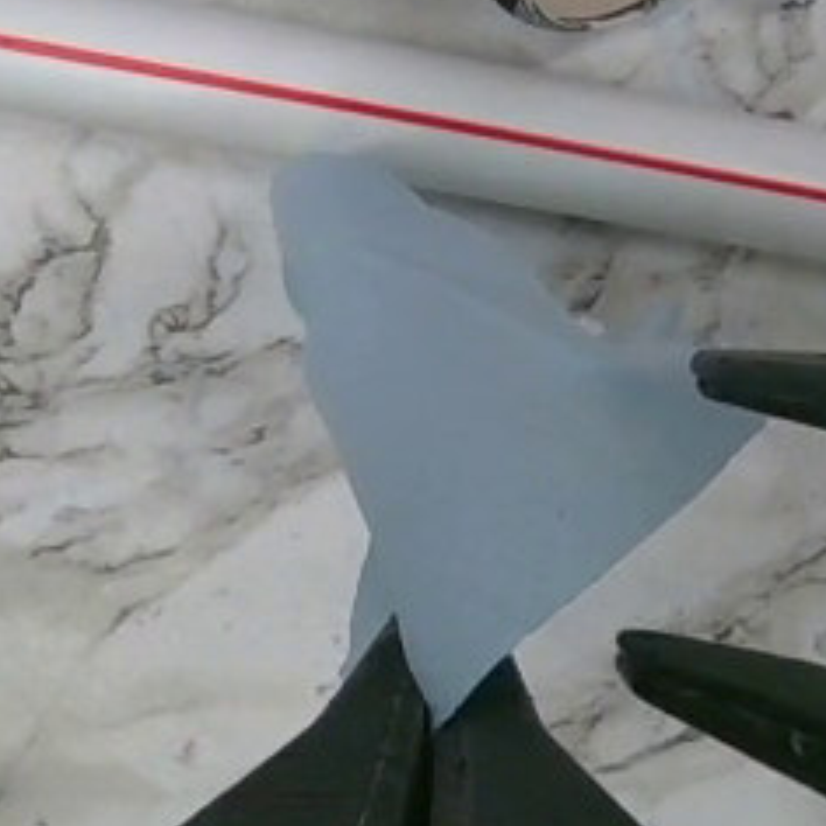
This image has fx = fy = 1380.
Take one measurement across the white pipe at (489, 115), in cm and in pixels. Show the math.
Physical span ≈ 2.4 cm
Edges: (474, 196), (498, 69)
Span in pixels = √((498 - 474)² + (196 - 69)²) = 129 px
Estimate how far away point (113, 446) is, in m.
0.285
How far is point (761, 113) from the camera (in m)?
0.278
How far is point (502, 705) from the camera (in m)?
0.113
